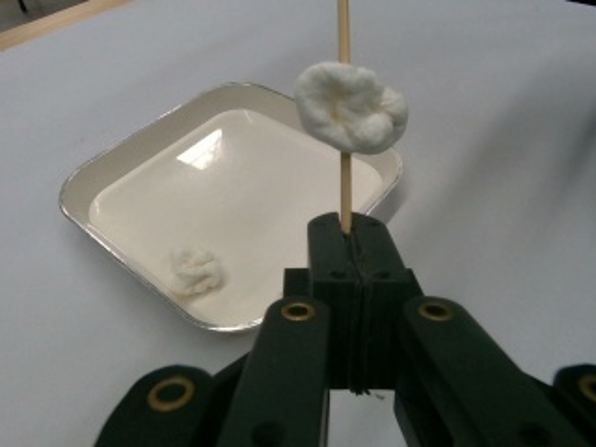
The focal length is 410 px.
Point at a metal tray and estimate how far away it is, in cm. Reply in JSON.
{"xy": [110, 168], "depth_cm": 24.1}
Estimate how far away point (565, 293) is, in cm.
19.3
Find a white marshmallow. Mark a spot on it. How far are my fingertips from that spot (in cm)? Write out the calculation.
Where the fingertips would meet: at (336, 250), depth ≈ 11.4 cm
White marshmallow: at (351, 107), depth ≈ 9.6 cm
Forward = object depth - fingertip depth = 9.6 - 11.4 = -1.8 cm
Right of the fingertips ≈ 0.2 cm
Down from the fingertips ≈ -3.5 cm
Straight-line distance = √(forward² + right² + down²) = √((-1.8)² + 0.2² + (-3.5)²) = 3.9 cm
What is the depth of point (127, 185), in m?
0.245
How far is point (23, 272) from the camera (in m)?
0.207
